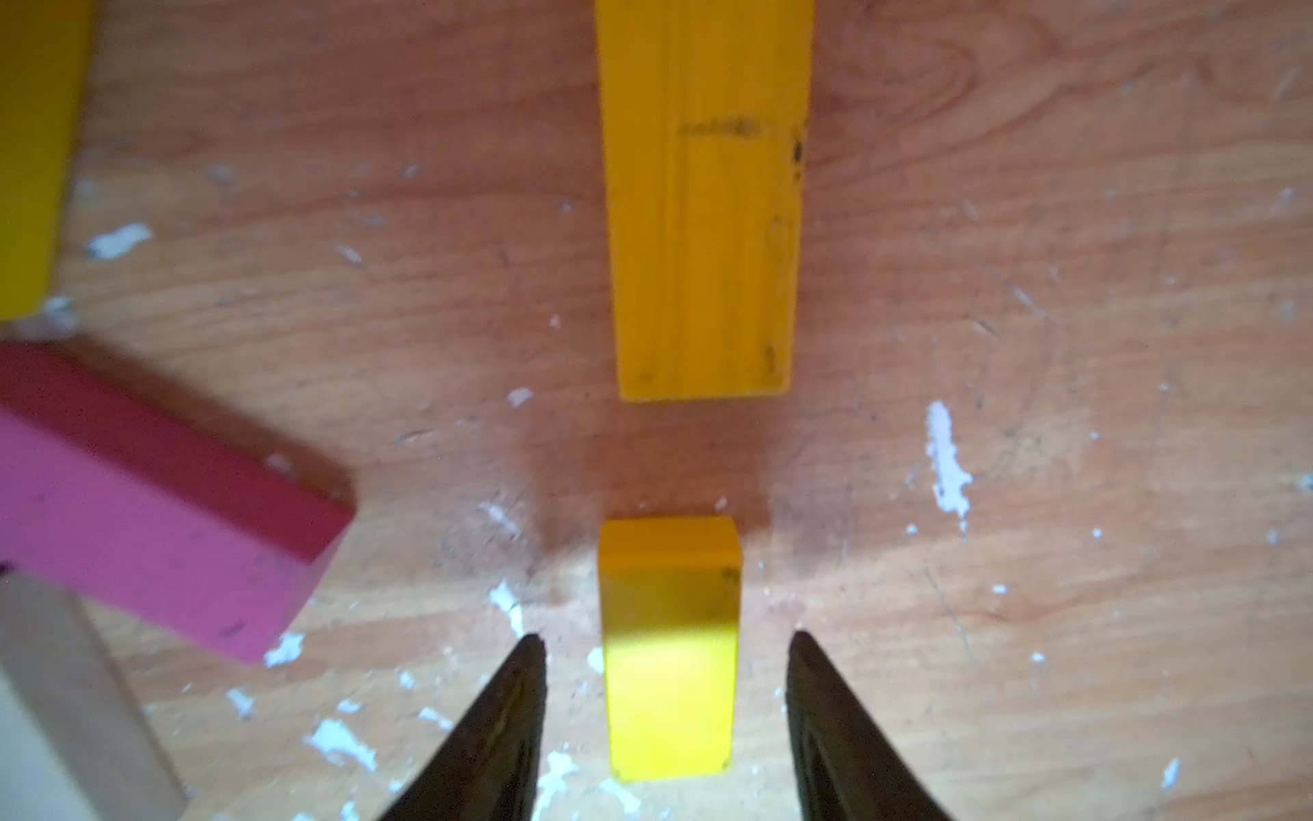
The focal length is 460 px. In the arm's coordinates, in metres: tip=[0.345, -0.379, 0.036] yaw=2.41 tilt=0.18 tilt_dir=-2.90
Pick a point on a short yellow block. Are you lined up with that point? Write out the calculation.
Short yellow block: pixel (667, 683)
Where the gripper would land: (665, 656)
Gap right in the image ≈ 0.001 m
Gap up in the image ≈ -0.004 m
Image right, in the arm's axes = (cos(yaw), sin(yaw)) = (cos(2.41), sin(2.41)) = (-0.744, 0.668)
Image up, in the arm's axes = (-sin(yaw), cos(yaw)) = (-0.668, -0.744)
Move = gap right × image right + gap up × image up = 0.001 × (-0.744, 0.668) + (-0.004) × (-0.668, -0.744) = (0.002, 0.004) m
Goal = tip + move = (0.345, -0.379) + (0.002, 0.004) = (0.347, -0.375) m
Length of the move = √(0.002² + 0.004²) = 0.004 m
Lined up (within 0.02 m)? 0.004 < 0.02, so yes
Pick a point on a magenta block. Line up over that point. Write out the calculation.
Magenta block: pixel (156, 526)
Where the gripper would land: (665, 656)
Gap right in the image ≈ -0.086 m
Gap up in the image ≈ 0.034 m
Image right, in the arm's axes = (cos(yaw), sin(yaw)) = (cos(2.41), sin(2.41)) = (-0.744, 0.668)
Image up, in the arm's axes = (-sin(yaw), cos(yaw)) = (-0.668, -0.744)
Move = gap right × image right + gap up × image up = -0.086 × (-0.744, 0.668) + 0.034 × (-0.668, -0.744) = (0.041, -0.083) m
Goal = tip + move = (0.345, -0.379) + (0.041, -0.083) = (0.386, -0.462) m
Length of the move = √(0.041² + (-0.083)²) = 0.093 m
Lined up before moving (within 0.02 m)? 0.093 ≥ 0.02, so no
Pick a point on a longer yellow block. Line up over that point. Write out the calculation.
Longer yellow block: pixel (703, 200)
Where the gripper would land: (665, 656)
Gap right in the image ≈ 0.006 m
Gap up in the image ≈ 0.082 m
Image right, in the arm's axes = (cos(yaw), sin(yaw)) = (cos(2.41), sin(2.41)) = (-0.744, 0.668)
Image up, in the arm's axes = (-sin(yaw), cos(yaw)) = (-0.668, -0.744)
Move = gap right × image right + gap up × image up = 0.006 × (-0.744, 0.668) + 0.082 × (-0.668, -0.744) = (-0.059, -0.057) m
Goal = tip + move = (0.345, -0.379) + (-0.059, -0.057) = (0.286, -0.436) m
Length of the move = √((-0.059)² + (-0.057)²) = 0.082 m
Lined up before moving (within 0.02 m)? 0.082 ≥ 0.02, so no
